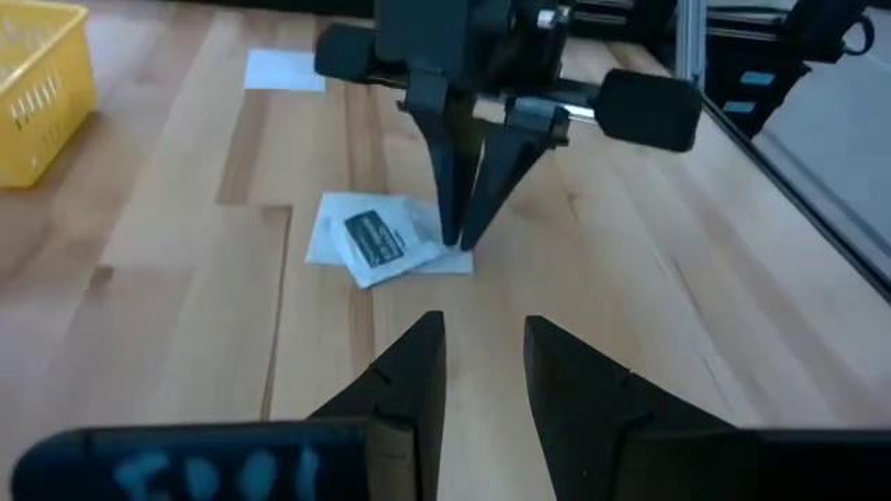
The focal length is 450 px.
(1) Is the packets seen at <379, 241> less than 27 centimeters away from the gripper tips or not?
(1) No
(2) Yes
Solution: 2
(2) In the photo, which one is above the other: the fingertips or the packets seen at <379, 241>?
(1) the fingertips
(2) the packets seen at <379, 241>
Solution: 2
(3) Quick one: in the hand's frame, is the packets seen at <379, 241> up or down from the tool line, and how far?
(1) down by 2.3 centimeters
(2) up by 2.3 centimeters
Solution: 1
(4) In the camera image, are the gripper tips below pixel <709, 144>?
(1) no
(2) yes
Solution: 2
